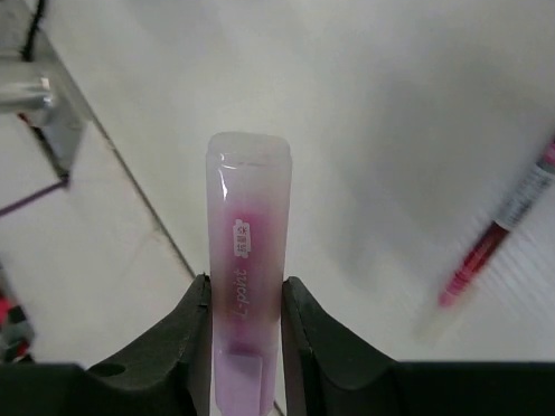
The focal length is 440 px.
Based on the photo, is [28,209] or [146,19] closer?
[146,19]

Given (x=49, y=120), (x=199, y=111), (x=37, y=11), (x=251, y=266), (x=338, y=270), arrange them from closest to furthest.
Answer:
(x=251, y=266), (x=338, y=270), (x=199, y=111), (x=37, y=11), (x=49, y=120)

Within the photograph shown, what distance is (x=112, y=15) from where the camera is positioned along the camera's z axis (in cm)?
35.2

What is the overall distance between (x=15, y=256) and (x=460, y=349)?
0.699 m

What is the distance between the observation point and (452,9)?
0.633 ft

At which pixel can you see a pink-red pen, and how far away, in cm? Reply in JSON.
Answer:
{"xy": [518, 216], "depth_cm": 19.3}

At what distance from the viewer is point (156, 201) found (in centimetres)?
38.5

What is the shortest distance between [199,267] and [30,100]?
25.0 centimetres

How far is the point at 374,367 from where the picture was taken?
7.4 cm

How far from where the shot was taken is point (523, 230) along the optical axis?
0.198 m

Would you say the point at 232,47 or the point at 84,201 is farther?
the point at 84,201

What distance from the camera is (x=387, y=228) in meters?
0.243

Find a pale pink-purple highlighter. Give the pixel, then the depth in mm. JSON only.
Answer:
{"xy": [247, 283], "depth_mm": 134}

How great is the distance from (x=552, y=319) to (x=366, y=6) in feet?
0.556

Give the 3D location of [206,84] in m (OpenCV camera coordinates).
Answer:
(-0.049, -0.085, 0.304)

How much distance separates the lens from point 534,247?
0.197 meters

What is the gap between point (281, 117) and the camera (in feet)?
0.885

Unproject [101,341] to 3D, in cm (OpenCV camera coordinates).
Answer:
(-22.8, 17.3, 55.2)
